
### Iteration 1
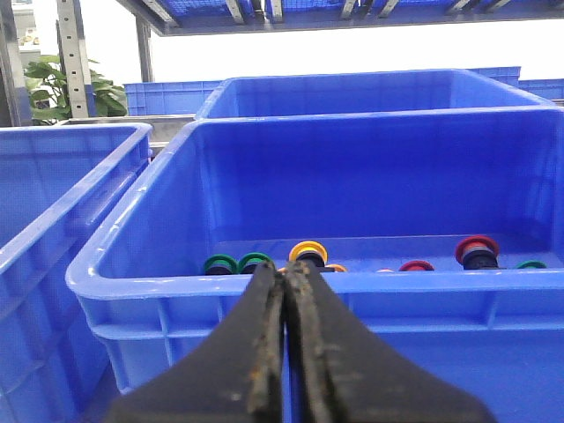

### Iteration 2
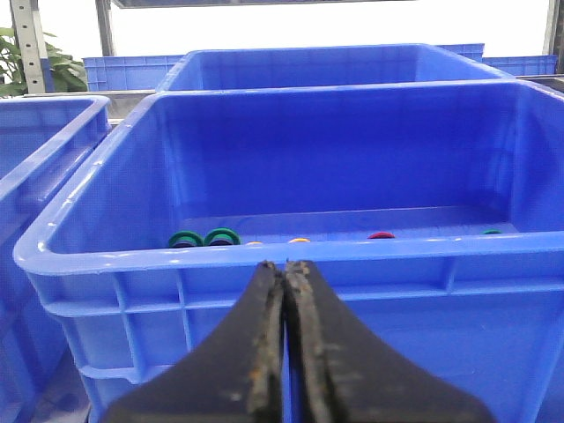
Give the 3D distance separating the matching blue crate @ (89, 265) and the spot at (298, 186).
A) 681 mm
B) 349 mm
B)
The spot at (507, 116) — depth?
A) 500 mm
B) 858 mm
A)
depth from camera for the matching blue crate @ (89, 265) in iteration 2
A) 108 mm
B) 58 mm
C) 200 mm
C)
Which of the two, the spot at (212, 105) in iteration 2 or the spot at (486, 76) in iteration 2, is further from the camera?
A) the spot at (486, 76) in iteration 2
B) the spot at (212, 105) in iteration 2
A)
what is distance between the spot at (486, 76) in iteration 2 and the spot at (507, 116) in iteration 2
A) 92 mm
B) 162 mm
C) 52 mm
A)
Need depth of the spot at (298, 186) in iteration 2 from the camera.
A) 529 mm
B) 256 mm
A)
